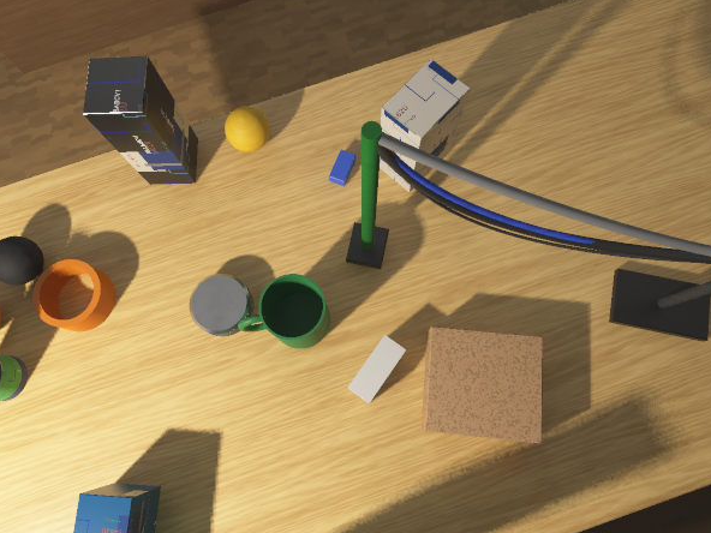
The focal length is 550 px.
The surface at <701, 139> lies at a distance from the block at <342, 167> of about 53 cm.
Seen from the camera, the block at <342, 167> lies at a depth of 82 cm.
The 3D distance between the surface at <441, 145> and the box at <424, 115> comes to 11 cm.
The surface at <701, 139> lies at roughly 84 cm from the camera.
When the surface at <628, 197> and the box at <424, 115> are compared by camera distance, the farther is the surface at <628, 197>.
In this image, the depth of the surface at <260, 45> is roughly 194 cm.
